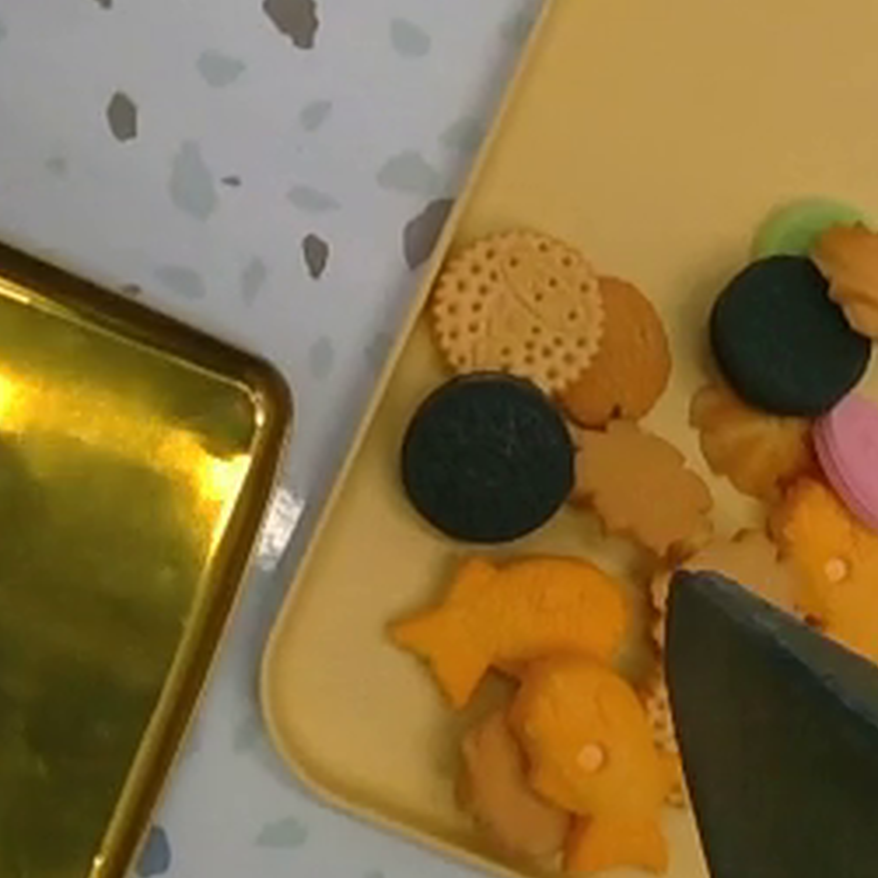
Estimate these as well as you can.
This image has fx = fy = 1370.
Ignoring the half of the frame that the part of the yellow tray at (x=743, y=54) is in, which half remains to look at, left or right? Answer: left
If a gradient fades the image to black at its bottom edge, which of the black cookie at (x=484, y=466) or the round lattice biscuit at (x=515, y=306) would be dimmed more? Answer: the black cookie
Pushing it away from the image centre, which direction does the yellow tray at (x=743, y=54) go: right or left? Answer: right
